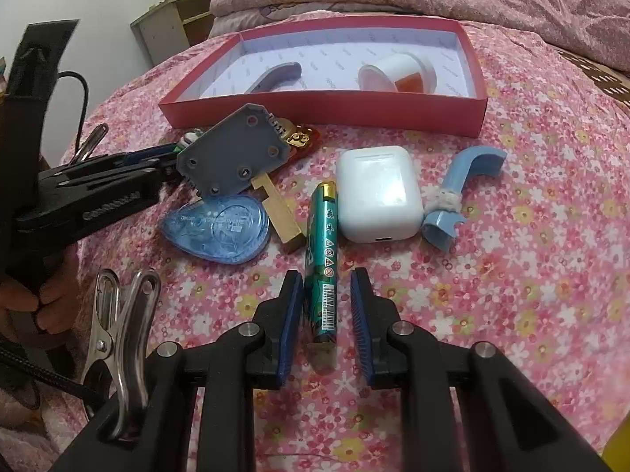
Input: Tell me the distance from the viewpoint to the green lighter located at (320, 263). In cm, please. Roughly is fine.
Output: Approximately 11 cm
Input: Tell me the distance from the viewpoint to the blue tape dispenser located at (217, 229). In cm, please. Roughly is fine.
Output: Approximately 14 cm
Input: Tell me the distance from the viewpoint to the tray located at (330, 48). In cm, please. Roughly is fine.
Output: Approximately 27 cm
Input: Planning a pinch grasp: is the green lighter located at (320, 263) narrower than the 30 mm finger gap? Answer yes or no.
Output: Yes
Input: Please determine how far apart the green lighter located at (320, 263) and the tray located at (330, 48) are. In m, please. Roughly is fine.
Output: Approximately 0.26 m
